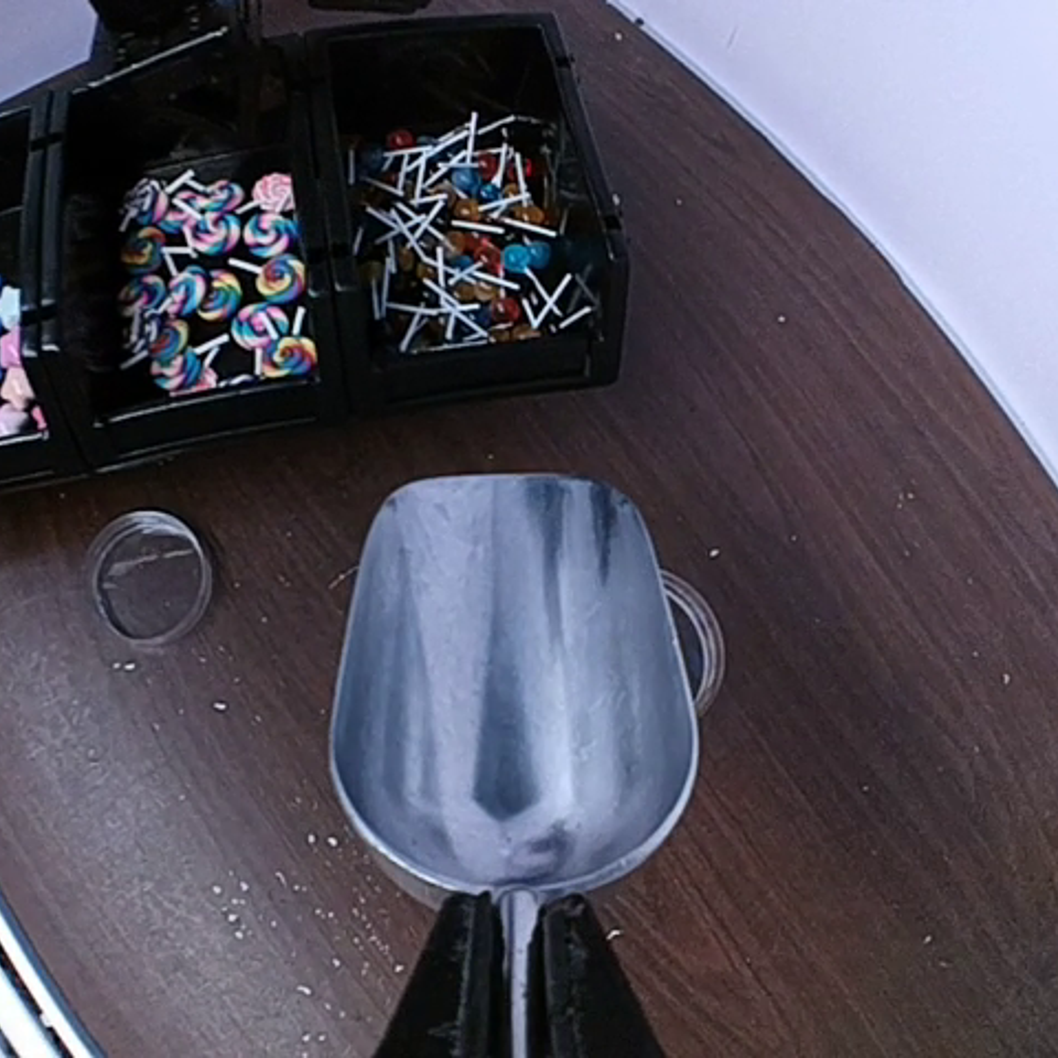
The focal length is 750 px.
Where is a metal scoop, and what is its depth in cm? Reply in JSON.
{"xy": [512, 739], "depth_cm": 11.9}
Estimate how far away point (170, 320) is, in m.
0.324
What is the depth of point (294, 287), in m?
0.334
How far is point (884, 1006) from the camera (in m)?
0.323
